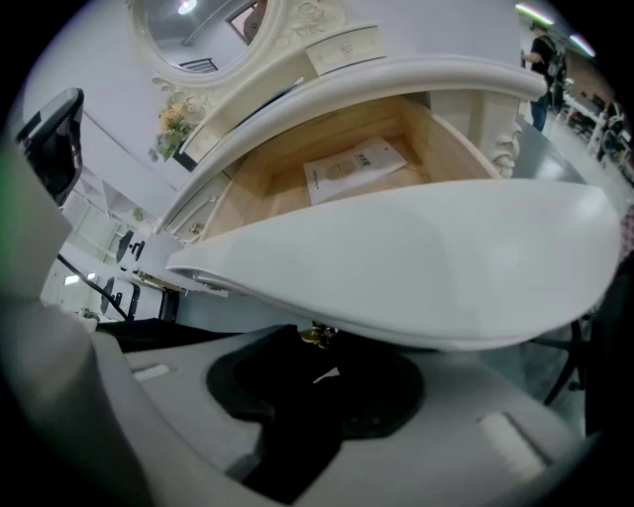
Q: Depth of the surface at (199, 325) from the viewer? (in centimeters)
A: About 131.4 cm.
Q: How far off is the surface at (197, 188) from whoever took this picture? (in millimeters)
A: About 238 mm.
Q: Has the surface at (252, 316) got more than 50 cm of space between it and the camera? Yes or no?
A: Yes.
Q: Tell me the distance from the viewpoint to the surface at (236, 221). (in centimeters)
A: About 25.3 cm.
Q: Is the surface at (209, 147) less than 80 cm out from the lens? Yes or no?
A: Yes.
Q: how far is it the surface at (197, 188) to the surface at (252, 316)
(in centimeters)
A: About 102.1 cm.
